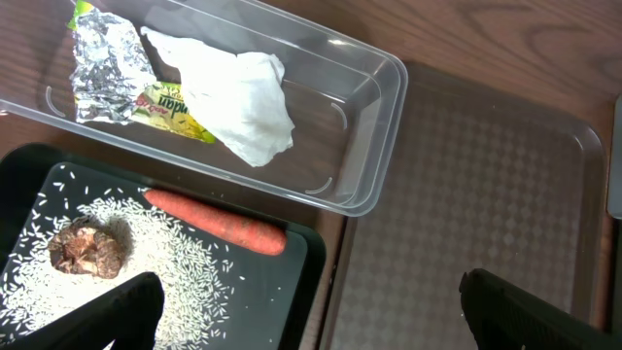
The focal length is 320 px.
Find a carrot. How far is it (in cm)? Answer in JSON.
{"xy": [251, 233], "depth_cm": 28.4}
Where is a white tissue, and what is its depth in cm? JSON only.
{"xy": [234, 98], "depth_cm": 29.0}
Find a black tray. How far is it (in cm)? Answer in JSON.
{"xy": [264, 326], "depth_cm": 30.1}
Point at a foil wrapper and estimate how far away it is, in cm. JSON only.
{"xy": [111, 78], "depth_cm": 28.1}
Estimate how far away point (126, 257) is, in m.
0.285
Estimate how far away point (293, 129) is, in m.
0.329
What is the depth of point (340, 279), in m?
0.317
